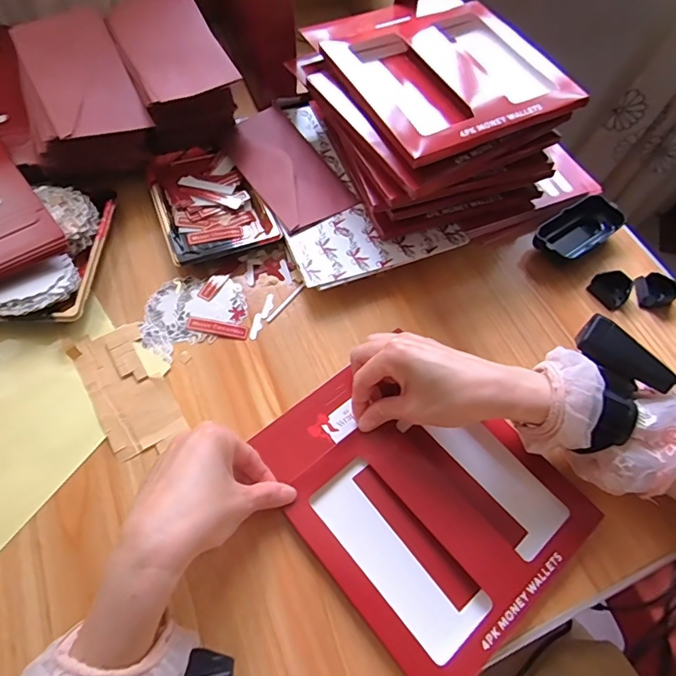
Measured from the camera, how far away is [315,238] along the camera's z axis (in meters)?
0.482

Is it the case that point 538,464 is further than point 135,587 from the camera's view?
Yes

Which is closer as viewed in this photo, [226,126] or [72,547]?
[72,547]

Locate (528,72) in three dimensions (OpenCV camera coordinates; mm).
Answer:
(195, -272, 475)

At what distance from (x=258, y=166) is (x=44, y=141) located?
0.208 metres

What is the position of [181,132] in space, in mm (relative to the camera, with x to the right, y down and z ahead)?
(-178, -234, 529)

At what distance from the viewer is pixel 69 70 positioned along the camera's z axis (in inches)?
19.17

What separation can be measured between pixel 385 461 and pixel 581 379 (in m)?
0.164

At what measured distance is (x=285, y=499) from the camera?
1.191 ft

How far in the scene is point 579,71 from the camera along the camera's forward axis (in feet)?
3.857

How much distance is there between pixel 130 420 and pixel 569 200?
1.698ft

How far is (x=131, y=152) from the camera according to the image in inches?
19.81

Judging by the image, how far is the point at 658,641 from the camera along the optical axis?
23.79 inches

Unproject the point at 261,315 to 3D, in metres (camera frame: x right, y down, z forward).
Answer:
(-0.076, -0.023, 0.462)

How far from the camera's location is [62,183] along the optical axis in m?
0.505

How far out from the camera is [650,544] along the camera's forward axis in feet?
1.227

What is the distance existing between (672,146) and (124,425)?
1502 millimetres

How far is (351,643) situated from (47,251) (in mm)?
434

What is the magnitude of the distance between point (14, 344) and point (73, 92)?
0.864 feet

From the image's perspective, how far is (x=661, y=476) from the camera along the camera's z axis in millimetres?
331

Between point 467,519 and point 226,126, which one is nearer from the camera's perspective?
point 467,519

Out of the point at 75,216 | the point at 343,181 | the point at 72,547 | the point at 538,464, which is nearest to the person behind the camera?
the point at 72,547

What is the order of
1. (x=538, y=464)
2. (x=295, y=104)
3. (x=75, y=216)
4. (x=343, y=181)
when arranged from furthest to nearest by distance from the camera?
(x=295, y=104) > (x=343, y=181) > (x=75, y=216) > (x=538, y=464)
